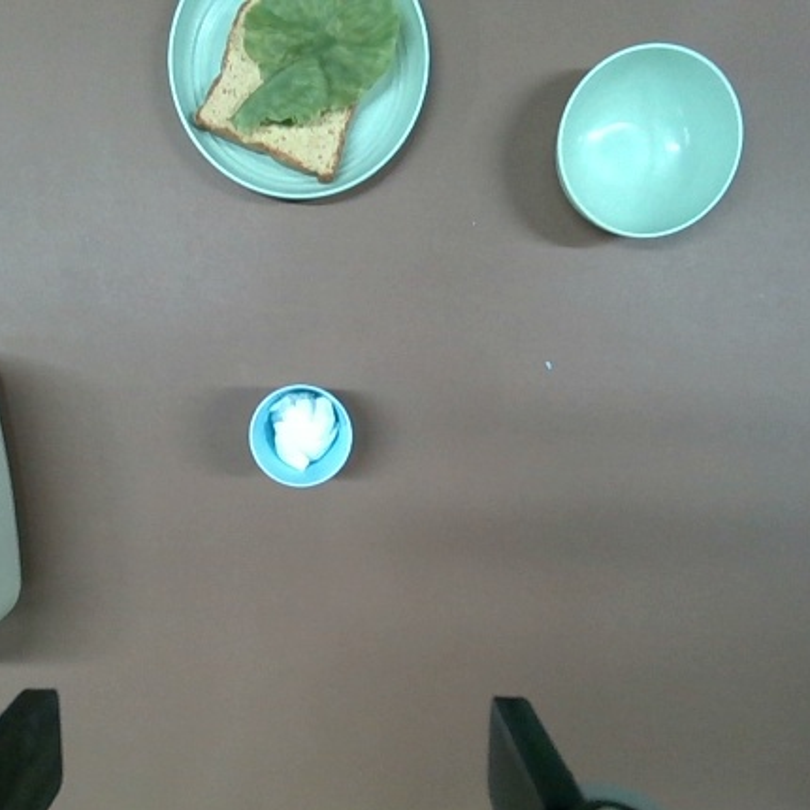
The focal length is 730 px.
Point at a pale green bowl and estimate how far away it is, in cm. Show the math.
Location: (648, 145)
Opposite edges: (649, 44), (649, 236)
Apparent size = 236 - 44 = 192 px
True size ≈ 13.6 cm
Distance from the camera = focal length * true size / apparent size = 730 * 13.6 / 192 = 51.7 cm
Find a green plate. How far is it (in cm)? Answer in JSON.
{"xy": [388, 112], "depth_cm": 57.0}
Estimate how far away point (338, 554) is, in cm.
64.8
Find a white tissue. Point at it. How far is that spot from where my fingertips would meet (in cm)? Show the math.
Where the fingertips would meet: at (276, 736), depth ≈ 16.4 cm
White tissue: at (302, 415), depth ≈ 58.3 cm
Ahead = object depth - fingertip depth = 58.3 - 16.4 = 41.9 cm
Right of the fingertips ≈ -0.6 cm
Down from the fingertips ≈ -9.8 cm
Straight-line distance = sqrt(ahead^2 + right^2 + down^2) = sqrt(41.9^2 + (-0.6)^2 + (-9.8)^2) = 43.0 cm
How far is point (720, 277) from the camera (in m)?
0.60
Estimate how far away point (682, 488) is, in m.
0.63
